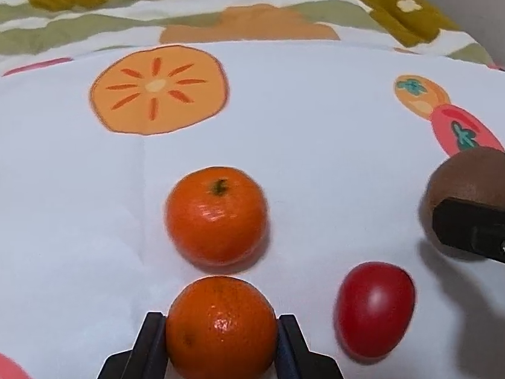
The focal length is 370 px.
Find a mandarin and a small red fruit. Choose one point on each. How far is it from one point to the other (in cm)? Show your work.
Mandarin: at (222, 327), depth ≈ 10.4 cm
Small red fruit: at (376, 294), depth ≈ 11.9 cm
Difference across the image ≈ 5.3 cm
Depth difference = 11.9 - 10.4 = 1.5 cm
Distance = √(difference across the image² + depth difference²) = √(5.3² + 1.5²) = 5.5 cm
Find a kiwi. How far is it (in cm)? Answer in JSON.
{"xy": [480, 174], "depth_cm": 13.5}
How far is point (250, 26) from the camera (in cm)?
54.0
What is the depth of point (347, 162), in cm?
17.9
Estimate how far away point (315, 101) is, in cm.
20.1
